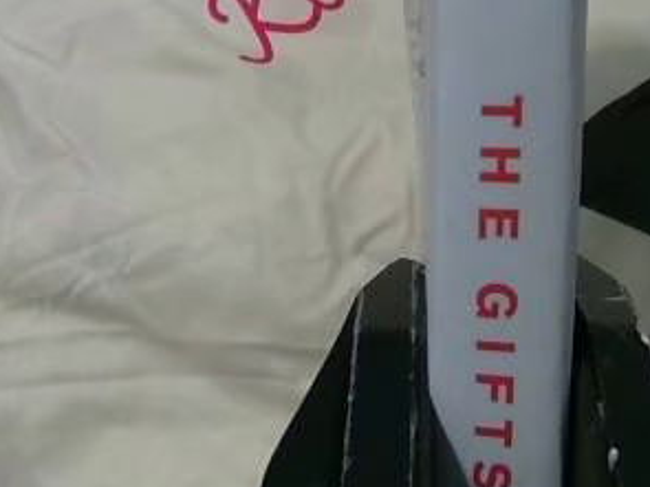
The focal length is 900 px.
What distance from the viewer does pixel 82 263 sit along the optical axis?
1.141 ft

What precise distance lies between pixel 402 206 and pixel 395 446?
0.25m

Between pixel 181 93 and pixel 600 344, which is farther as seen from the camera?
pixel 181 93

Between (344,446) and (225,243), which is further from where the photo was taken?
(225,243)

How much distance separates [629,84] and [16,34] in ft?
0.82

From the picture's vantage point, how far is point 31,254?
358 millimetres

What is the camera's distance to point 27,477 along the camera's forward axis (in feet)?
1.23

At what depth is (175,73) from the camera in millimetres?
356

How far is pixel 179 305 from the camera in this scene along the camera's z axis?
339 mm

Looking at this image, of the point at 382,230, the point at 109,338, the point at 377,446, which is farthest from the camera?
the point at 109,338

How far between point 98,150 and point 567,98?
1.003ft

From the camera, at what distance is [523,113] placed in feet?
0.23

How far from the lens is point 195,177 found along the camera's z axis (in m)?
0.34

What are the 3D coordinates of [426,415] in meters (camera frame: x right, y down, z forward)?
(0.009, 0.015, 0.076)

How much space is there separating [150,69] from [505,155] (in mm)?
307

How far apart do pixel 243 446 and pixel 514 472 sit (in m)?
0.28

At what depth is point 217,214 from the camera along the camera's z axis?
1.091 feet

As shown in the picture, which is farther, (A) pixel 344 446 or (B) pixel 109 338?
(B) pixel 109 338

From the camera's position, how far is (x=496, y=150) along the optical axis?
7.0 centimetres

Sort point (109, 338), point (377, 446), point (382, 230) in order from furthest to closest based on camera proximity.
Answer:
point (109, 338) → point (382, 230) → point (377, 446)

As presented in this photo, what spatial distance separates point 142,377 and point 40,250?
6.2cm

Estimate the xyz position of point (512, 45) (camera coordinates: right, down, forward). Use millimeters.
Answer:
(15, -15, 69)

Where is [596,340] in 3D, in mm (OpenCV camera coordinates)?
(24, 9, 77)
